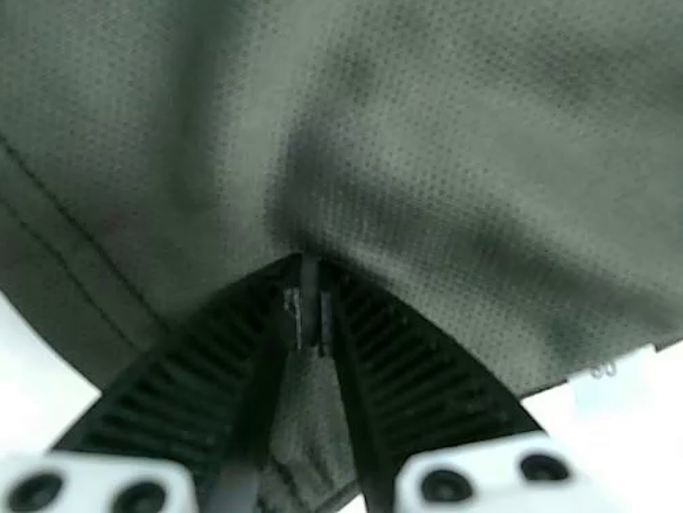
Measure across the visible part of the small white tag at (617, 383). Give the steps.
Actual size ≈ 1.7 cm
Edge pixels: (575, 400), (648, 371)
Size in pixels = √((648 - 575)² + (400 - 371)²) = 79 px
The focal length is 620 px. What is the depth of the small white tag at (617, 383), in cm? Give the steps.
Depth = focal length · actual size / size in pixels = 620 · 1.7 / 79 = 13.3 cm
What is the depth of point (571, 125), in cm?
12.1
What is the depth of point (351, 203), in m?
0.116
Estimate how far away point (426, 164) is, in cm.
11.3
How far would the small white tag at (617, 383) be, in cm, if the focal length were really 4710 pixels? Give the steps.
Depth = focal length · actual size / size in pixels = 4710 · 1.7 / 79 = 101.4 cm
